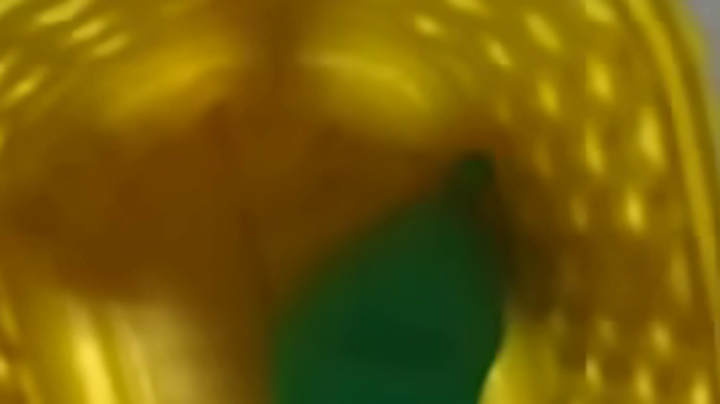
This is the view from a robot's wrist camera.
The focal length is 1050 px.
d(the surface at (475, 92), the surface at (231, 247)) = 7.8 centimetres
estimated depth of the surface at (475, 92) = 27.2 centimetres
estimated depth of the surface at (475, 183) = 28.5 centimetres
the surface at (654, 199) camera depth = 21.7 centimetres
the surface at (169, 268) ↔ the surface at (252, 62) distance = 6.1 centimetres
the surface at (169, 268) camera depth = 28.2 centimetres
distance from the surface at (78, 309) to the surface at (654, 199) = 15.6 centimetres
the surface at (231, 247) range from camera = 28.3 centimetres
